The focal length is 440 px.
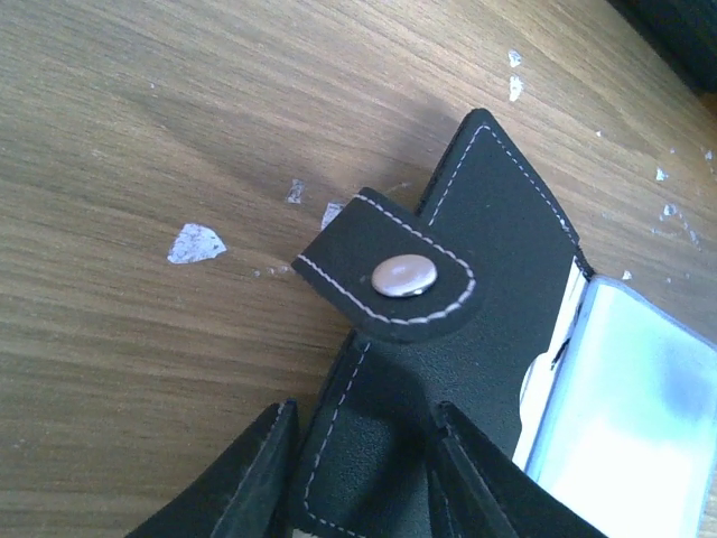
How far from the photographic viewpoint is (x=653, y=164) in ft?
0.592

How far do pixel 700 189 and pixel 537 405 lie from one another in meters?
0.151

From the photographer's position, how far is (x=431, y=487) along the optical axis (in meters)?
0.088

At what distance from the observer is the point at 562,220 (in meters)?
0.129

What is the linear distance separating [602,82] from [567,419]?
13.1 cm

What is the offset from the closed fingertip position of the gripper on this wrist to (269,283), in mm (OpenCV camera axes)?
(-21, -32, 5)

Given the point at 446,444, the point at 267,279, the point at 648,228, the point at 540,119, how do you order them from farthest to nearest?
the point at 648,228 > the point at 540,119 > the point at 267,279 > the point at 446,444

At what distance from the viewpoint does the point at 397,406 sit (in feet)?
0.305

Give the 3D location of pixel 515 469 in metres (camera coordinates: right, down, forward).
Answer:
(0.023, 0.029, 0.064)

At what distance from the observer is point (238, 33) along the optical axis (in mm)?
104

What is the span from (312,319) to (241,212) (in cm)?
3.0

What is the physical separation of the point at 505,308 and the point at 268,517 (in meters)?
0.072

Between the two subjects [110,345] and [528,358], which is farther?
[528,358]

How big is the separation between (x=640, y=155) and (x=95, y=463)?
0.208 meters

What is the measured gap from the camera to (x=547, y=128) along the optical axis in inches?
5.98

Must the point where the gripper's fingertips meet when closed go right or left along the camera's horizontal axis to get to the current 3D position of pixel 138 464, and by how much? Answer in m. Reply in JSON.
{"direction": "left", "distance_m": 0.043}

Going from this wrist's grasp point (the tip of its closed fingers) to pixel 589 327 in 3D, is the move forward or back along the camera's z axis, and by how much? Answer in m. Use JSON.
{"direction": "forward", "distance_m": 0.035}

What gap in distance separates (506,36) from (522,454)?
132 millimetres

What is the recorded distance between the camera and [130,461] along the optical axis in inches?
3.31

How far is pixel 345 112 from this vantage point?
0.378 ft

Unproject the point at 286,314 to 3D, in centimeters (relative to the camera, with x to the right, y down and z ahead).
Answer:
(-1.6, 0.9, 10.1)

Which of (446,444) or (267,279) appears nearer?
(446,444)

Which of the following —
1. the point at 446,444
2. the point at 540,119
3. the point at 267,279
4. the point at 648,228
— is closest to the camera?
the point at 446,444

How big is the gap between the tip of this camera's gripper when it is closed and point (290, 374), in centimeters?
2.0

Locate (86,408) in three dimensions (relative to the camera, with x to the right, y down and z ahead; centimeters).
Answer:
(-5.1, 2.5, 8.2)

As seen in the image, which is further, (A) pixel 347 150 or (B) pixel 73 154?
(A) pixel 347 150

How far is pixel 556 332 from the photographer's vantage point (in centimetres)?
12.5
